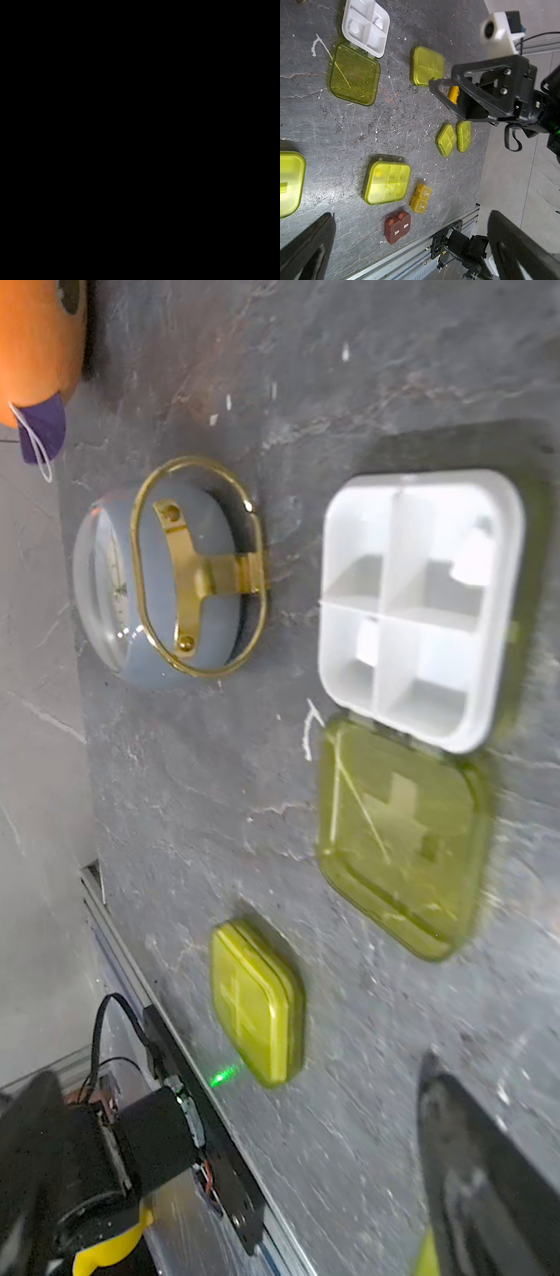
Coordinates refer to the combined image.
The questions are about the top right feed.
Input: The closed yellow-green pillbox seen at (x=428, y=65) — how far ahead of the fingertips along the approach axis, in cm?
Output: Still 27.7 cm.
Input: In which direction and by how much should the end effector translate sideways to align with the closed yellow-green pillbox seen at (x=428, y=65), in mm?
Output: 34 mm to the right, roughly.
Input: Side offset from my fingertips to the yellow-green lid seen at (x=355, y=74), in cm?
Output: Best guess: 8.0 cm to the left.
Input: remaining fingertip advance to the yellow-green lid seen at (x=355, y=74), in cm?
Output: Roughly 17.3 cm.
